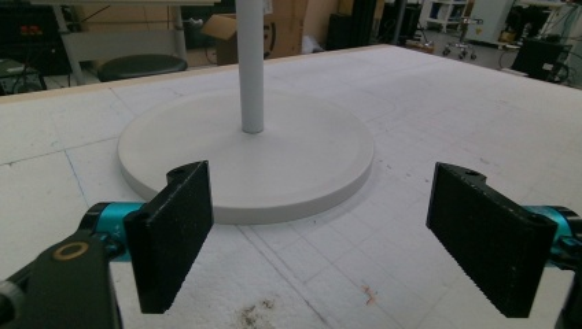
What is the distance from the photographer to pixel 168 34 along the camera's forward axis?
1807mm

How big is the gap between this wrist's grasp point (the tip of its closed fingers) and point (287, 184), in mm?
87

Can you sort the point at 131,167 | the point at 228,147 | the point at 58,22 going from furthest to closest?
1. the point at 58,22
2. the point at 228,147
3. the point at 131,167

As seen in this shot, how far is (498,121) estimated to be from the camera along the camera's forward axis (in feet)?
1.145

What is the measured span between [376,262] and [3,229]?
0.675 feet

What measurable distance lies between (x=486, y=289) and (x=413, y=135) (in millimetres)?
244

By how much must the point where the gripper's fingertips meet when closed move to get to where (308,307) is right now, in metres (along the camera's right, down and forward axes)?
(-0.002, 0.059, 0.024)

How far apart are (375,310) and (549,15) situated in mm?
5115

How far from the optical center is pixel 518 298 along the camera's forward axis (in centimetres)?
6.9

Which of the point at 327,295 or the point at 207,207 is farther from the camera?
the point at 327,295

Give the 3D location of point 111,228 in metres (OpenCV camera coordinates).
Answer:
(-0.045, 0.016, 0.074)

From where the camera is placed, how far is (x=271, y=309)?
135 mm

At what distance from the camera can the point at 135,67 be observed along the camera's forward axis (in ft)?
3.588

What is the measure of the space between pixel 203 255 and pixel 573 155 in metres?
0.349

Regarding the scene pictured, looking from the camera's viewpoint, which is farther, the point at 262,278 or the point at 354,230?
the point at 354,230

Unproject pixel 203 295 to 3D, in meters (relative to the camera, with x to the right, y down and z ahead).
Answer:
(-0.041, 0.061, 0.139)

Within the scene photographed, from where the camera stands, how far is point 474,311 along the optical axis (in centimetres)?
14.1

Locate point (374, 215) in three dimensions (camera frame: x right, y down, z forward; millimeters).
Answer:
(54, 33, 194)

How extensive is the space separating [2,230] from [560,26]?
5138 millimetres

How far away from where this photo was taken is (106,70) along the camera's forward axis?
1047 mm

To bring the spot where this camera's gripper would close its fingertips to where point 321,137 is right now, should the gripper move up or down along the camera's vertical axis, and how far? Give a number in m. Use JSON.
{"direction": "up", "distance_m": 0.031}

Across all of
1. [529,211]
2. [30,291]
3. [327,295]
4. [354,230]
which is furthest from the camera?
[354,230]

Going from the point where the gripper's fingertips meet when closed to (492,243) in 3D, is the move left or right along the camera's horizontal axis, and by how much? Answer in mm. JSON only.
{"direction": "right", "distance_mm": 42}

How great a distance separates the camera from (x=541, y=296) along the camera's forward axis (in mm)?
151

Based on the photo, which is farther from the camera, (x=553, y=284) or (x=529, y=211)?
(x=553, y=284)

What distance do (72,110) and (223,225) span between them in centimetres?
23.6

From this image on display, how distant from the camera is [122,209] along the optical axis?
3.04 inches
